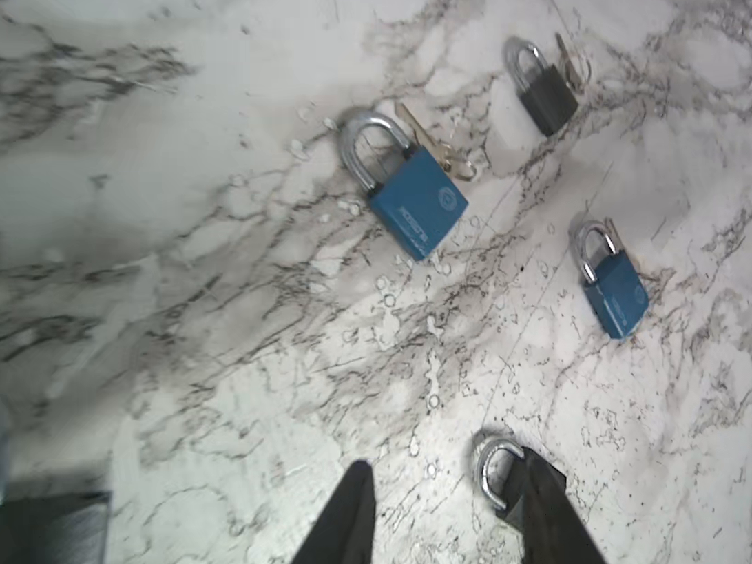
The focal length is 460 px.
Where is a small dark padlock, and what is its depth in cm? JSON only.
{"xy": [547, 97], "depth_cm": 26.4}
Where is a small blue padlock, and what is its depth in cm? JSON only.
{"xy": [419, 203], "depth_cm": 20.3}
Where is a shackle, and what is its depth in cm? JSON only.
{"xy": [364, 117], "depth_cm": 20.1}
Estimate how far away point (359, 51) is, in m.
0.21
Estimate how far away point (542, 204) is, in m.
0.26
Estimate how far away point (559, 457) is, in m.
0.24
